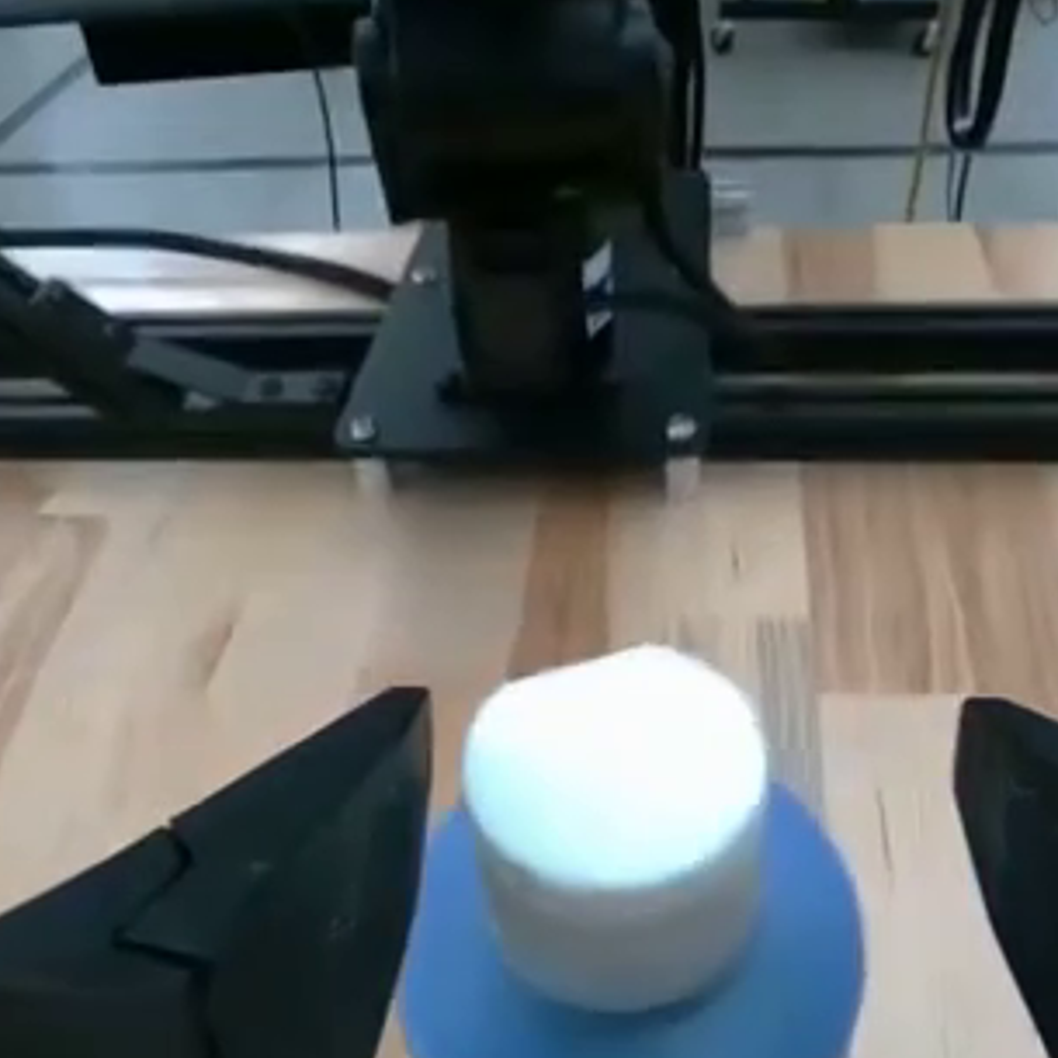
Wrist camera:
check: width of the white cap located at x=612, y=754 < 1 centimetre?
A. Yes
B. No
B. No
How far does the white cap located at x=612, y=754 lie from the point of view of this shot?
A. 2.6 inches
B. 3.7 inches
B. 3.7 inches
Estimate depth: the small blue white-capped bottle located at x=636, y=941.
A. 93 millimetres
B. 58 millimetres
A. 93 millimetres
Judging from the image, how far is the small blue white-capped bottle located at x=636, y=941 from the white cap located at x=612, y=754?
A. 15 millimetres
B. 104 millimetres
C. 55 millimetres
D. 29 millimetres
A. 15 millimetres
